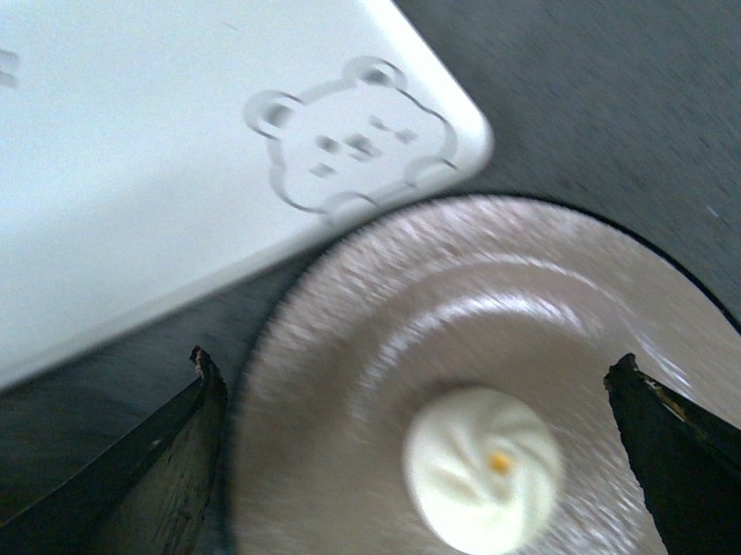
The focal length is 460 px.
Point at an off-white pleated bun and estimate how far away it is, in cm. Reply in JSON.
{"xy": [484, 468], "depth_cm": 17.8}
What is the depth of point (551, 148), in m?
0.271
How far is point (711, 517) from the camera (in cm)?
7.4
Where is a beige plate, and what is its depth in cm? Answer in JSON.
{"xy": [371, 337], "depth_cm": 19.5}
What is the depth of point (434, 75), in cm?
28.9
